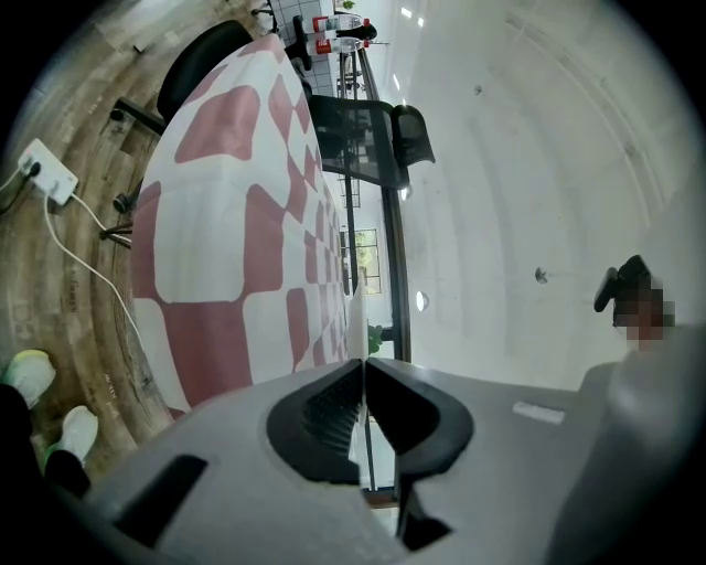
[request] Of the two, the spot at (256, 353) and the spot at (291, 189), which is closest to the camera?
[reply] the spot at (256, 353)
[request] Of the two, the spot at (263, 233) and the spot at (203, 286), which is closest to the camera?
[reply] the spot at (203, 286)
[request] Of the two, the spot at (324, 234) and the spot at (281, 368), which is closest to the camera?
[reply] the spot at (281, 368)
